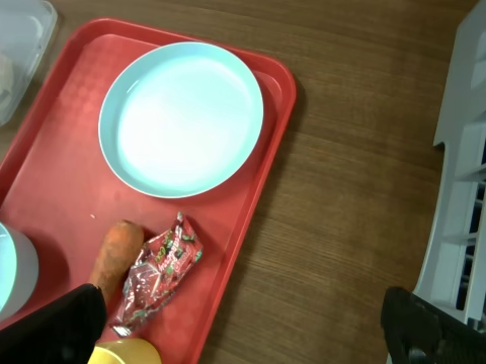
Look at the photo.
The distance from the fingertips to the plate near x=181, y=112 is 0.313 meters.
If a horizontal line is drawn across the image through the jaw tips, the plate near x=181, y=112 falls above it.
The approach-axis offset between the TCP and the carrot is 0.189 meters.
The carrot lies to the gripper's left.
